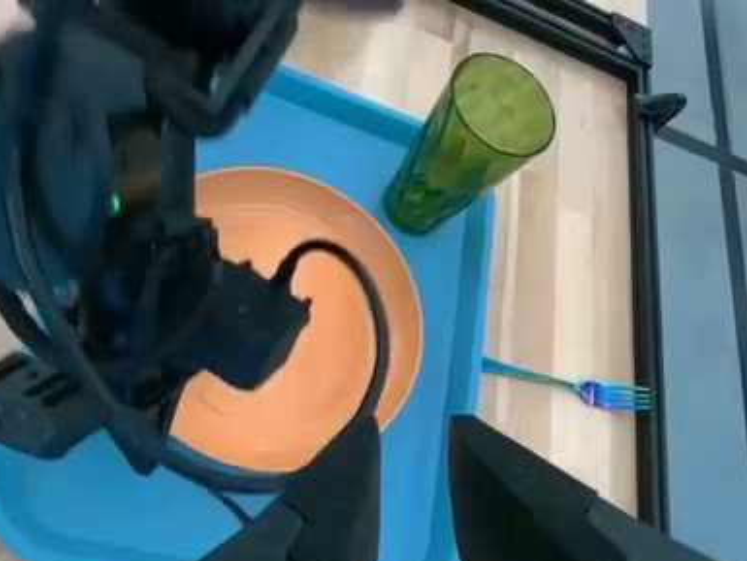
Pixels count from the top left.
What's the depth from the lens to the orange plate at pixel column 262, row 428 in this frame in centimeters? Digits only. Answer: 47.7
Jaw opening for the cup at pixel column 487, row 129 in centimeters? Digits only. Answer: 7.3
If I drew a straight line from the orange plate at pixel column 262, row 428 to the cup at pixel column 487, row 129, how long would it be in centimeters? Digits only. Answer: 28.7
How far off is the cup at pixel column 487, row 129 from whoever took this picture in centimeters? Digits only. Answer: 48.8
